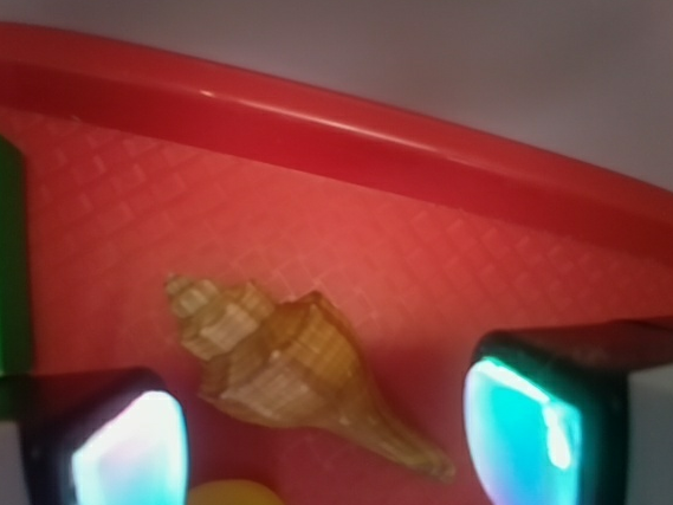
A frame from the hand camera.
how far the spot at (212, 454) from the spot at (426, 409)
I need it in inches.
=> 2.2 inches
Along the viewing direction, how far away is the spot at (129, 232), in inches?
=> 3.8 inches
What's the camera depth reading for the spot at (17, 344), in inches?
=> 3.3 inches
